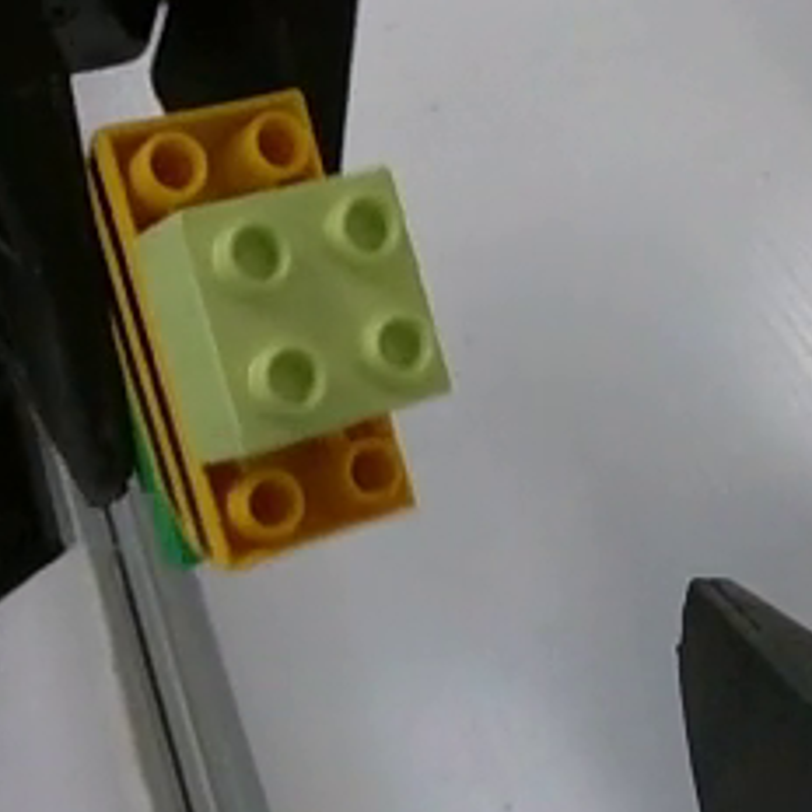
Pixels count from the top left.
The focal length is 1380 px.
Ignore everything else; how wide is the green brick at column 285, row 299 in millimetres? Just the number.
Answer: 36
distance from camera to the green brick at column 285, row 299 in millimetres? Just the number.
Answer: 173
